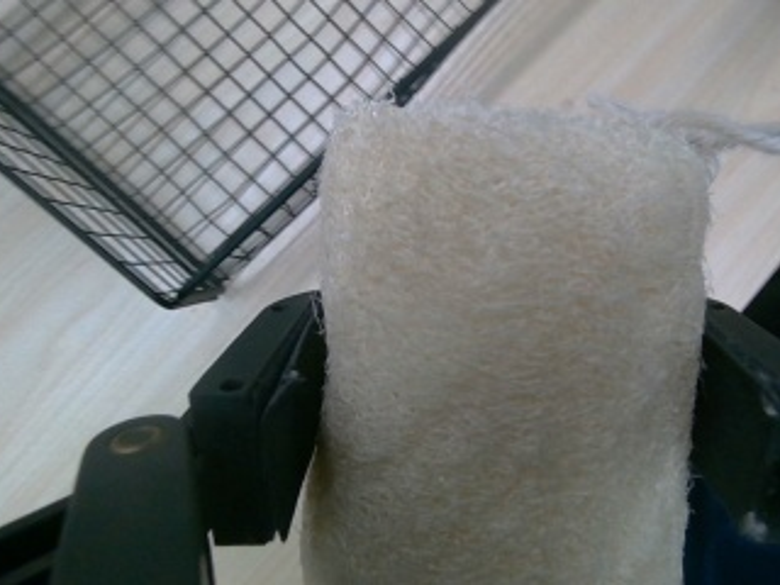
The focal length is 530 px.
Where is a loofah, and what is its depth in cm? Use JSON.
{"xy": [515, 220], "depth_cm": 7.0}
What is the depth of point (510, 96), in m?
0.263
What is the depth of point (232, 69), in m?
0.233
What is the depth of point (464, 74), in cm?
25.7
